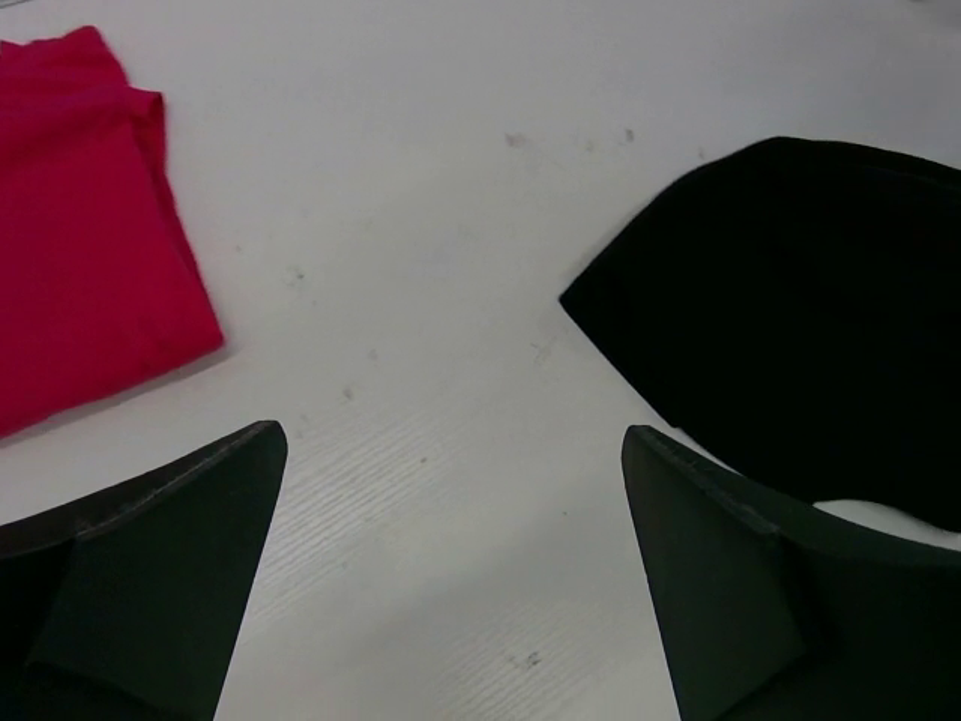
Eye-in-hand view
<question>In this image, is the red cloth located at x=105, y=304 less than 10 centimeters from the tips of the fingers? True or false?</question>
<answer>False.</answer>
